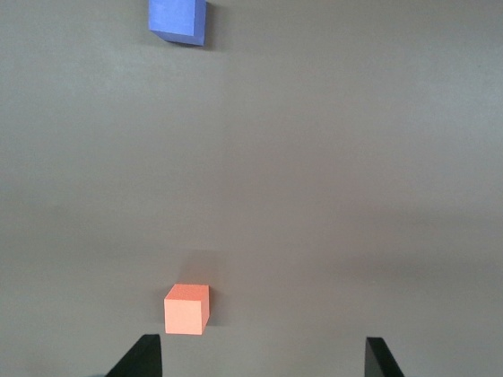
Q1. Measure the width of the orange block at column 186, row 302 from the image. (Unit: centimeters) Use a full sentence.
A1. The real width of the orange block at column 186, row 302 is roughly 7.3 centimeters.

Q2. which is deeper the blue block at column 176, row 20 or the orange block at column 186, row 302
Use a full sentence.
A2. In terms of distance to the camera, between the blue block at column 176, row 20 and the orange block at column 186, row 302 the larger belongs to the orange block.

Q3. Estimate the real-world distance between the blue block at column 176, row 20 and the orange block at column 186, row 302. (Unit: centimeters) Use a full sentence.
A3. The real-world distance between the blue block at column 176, row 20 and the orange block at column 186, row 302 is approximately 41.1 centimeters.

